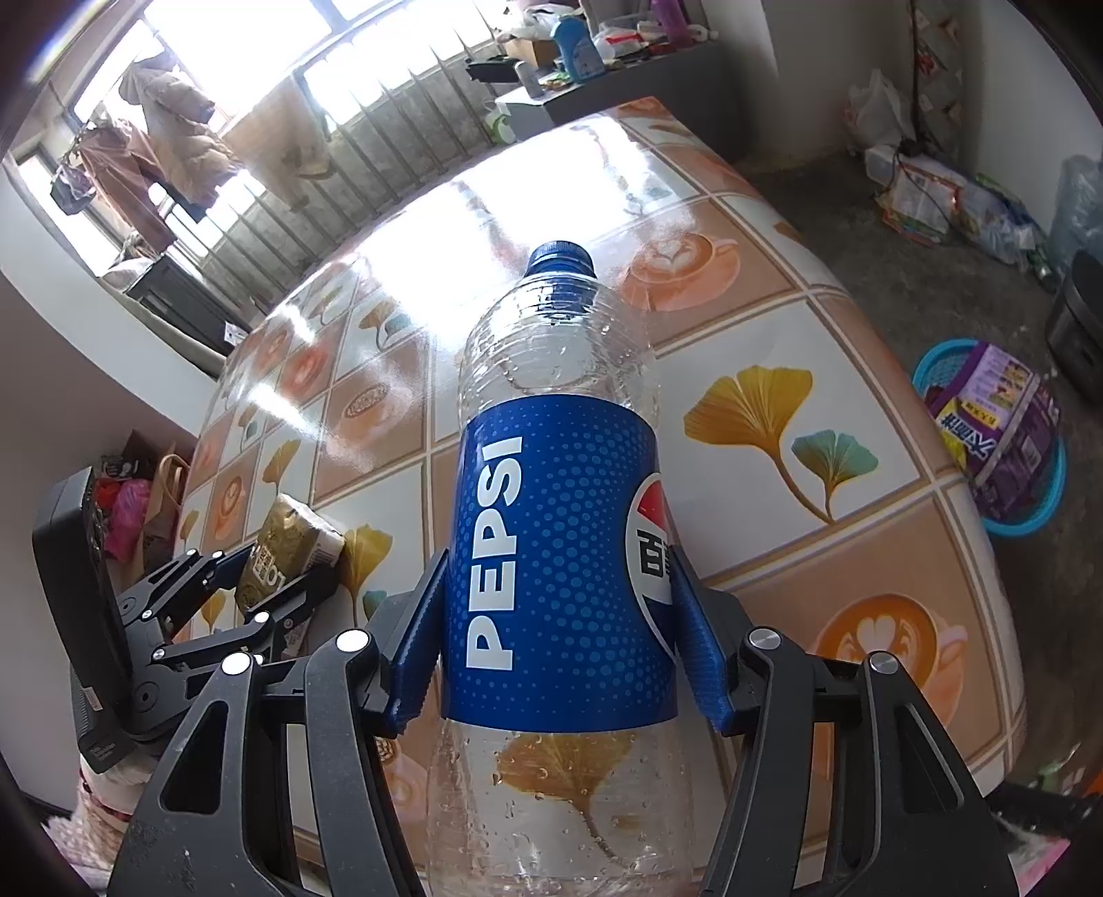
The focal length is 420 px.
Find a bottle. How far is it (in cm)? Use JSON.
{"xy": [557, 773], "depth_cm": 7.0}
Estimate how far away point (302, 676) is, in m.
0.067
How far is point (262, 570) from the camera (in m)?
0.167
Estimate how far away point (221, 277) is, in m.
1.713
